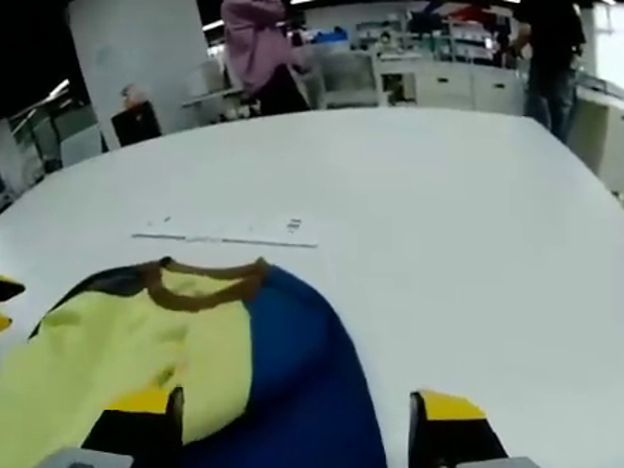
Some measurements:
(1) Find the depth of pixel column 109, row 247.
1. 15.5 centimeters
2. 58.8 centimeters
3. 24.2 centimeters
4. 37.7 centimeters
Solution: 4. 37.7 centimeters
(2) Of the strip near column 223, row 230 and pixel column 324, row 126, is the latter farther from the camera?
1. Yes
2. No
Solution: 1. Yes
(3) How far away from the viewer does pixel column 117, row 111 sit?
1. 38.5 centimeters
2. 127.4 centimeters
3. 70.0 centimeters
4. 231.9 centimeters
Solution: 4. 231.9 centimeters
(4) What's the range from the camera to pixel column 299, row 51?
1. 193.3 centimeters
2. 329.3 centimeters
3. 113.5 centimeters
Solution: 1. 193.3 centimeters
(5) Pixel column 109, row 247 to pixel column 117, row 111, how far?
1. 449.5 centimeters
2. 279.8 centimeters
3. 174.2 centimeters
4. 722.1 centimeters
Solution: 2. 279.8 centimeters
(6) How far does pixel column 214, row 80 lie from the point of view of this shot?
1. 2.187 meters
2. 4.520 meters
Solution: 1. 2.187 meters
